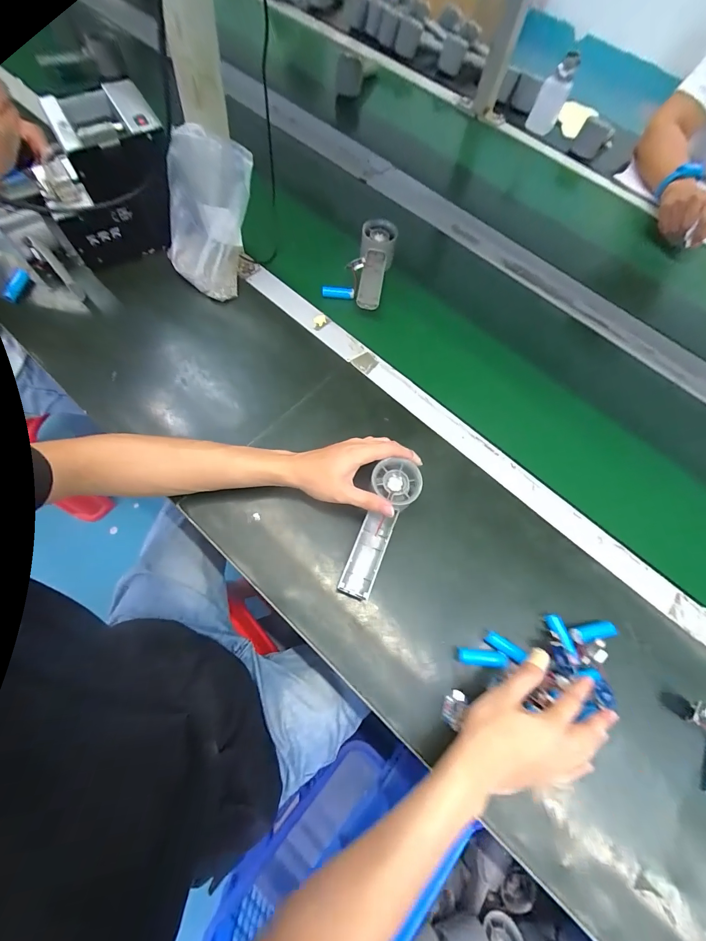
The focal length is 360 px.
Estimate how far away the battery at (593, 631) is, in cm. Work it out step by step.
Edge pixels: (571, 636), (615, 627)
Actual size ≈ 5.1 cm
Size in the image = √((615 - 571)² + (636 - 627)²) = 45 px
Distance from the camera = focal length · actual size / size in the image = 360 · 5.1 / 45 = 40.8 cm
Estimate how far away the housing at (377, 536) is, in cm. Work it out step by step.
Edge pixels: (403, 458), (360, 601)
Actual size ≈ 16.7 cm
Size in the image = √((403 - 360)² + (601 - 458)²) = 149 px
Distance from the camera = focal length · actual size / size in the image = 360 · 16.7 / 149 = 40.3 cm
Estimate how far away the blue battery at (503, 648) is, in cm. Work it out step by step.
Edge pixels: (486, 634), (524, 660)
Actual size ≈ 5.1 cm
Size in the image = √((524 - 486)² + (660 - 634)²) = 46 px
Distance from the camera = focal length · actual size / size in the image = 360 · 5.1 / 46 = 39.9 cm
